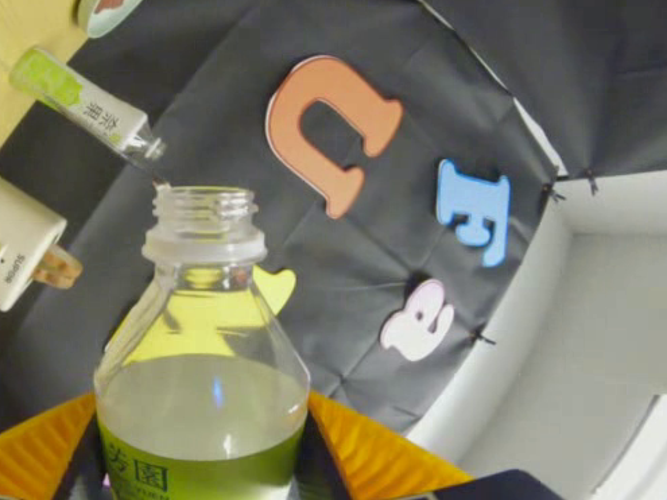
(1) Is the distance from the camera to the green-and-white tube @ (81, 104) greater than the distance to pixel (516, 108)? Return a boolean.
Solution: false
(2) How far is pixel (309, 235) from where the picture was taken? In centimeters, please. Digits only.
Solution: 89.5
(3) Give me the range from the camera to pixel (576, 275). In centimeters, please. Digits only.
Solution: 159.4
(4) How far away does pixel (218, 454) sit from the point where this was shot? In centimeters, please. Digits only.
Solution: 9.7
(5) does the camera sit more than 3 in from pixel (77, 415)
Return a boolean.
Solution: true
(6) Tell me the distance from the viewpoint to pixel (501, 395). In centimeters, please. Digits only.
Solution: 153.8
